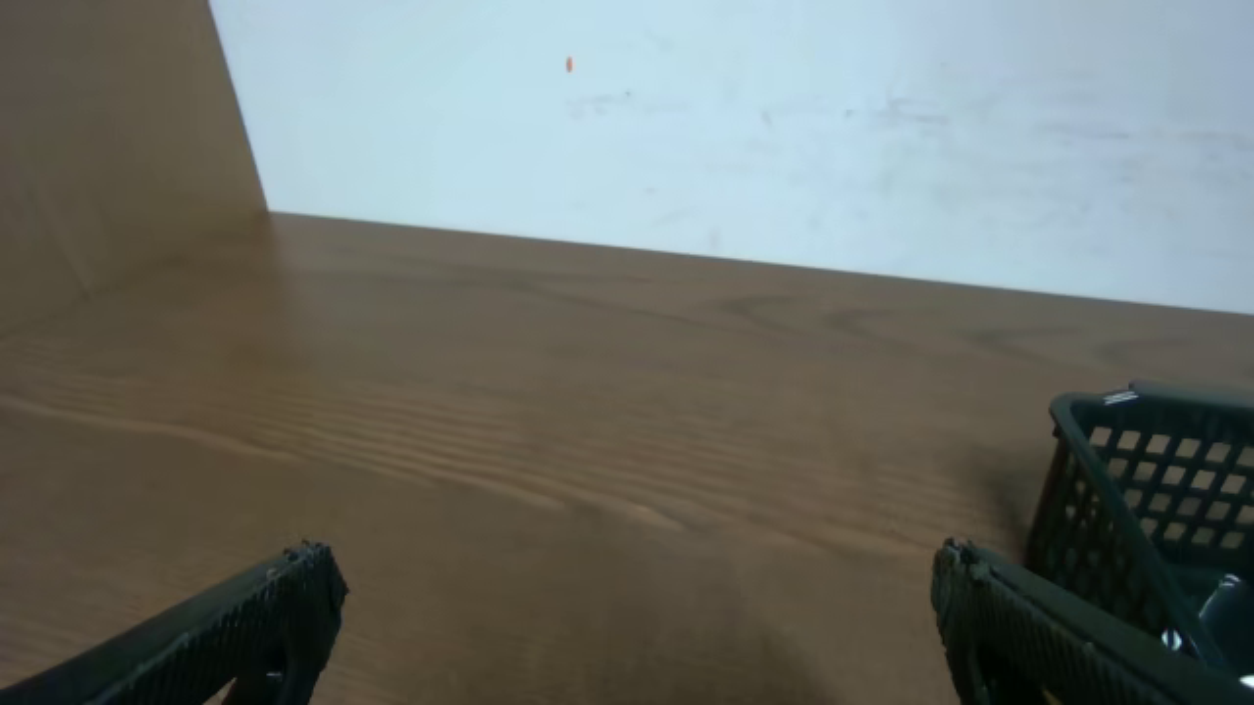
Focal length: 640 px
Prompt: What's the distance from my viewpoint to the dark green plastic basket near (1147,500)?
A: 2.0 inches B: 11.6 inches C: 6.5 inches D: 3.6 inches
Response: B

